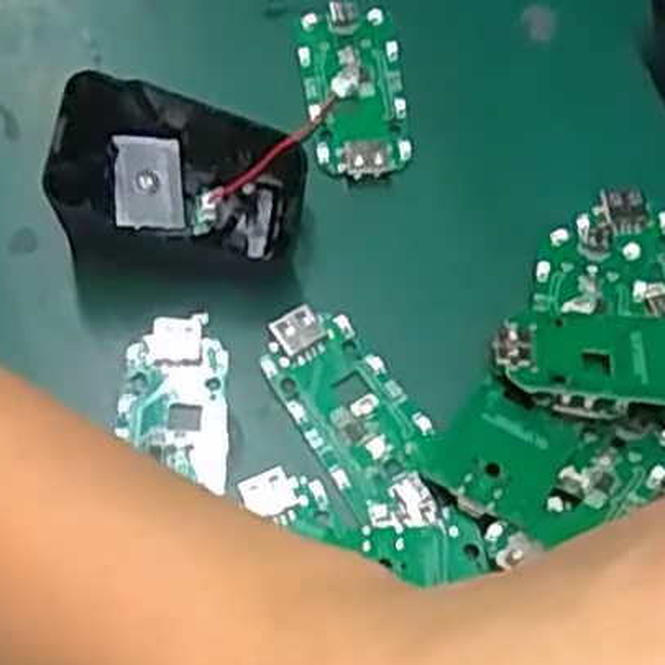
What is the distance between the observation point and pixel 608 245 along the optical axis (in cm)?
34.0

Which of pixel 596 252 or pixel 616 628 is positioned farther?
pixel 596 252

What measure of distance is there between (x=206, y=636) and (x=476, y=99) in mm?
236

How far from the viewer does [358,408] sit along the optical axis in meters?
0.315

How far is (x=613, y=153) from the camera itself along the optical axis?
0.366 meters

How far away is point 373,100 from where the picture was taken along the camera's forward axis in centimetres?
36.2

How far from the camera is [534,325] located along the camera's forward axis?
31.9 centimetres

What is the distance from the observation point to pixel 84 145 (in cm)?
31.1

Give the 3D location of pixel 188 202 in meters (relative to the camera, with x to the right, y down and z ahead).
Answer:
(-0.042, -0.038, 0.334)

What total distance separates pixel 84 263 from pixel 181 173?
3.8cm

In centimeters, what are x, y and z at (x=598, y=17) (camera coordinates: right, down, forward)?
(8.8, -10.4, 38.5)

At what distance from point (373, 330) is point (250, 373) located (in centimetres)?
4.6

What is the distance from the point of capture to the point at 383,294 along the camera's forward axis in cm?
35.0

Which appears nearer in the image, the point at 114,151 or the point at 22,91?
the point at 114,151

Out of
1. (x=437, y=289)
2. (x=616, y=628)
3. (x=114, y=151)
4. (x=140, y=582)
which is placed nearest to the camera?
(x=616, y=628)

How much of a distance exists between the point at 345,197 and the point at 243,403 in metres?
0.076

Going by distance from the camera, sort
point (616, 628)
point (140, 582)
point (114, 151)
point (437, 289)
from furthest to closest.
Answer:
point (437, 289) > point (114, 151) > point (140, 582) > point (616, 628)

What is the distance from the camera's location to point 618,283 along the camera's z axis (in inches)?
13.13

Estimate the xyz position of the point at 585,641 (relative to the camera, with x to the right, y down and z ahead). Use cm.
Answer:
(3.5, 4.3, 15.7)

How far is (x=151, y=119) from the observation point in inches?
12.72

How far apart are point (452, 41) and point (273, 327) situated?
12.3 cm

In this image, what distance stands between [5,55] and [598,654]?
0.280 metres
